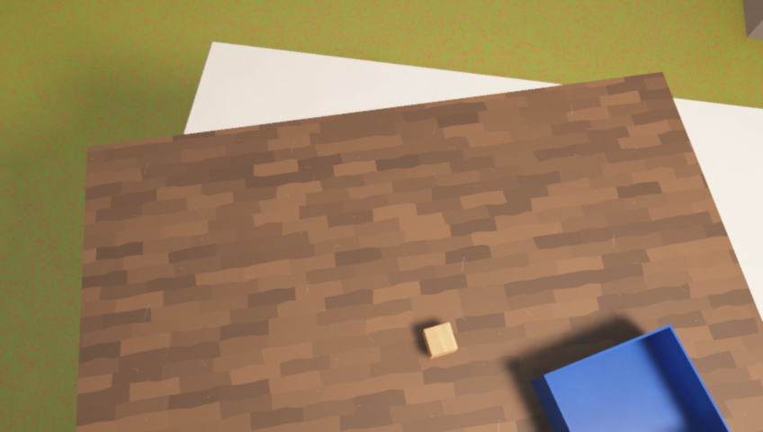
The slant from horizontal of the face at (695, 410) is 90°.
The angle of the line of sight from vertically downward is 22°.
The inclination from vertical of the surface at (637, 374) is 90°.
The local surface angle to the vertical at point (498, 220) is 90°.
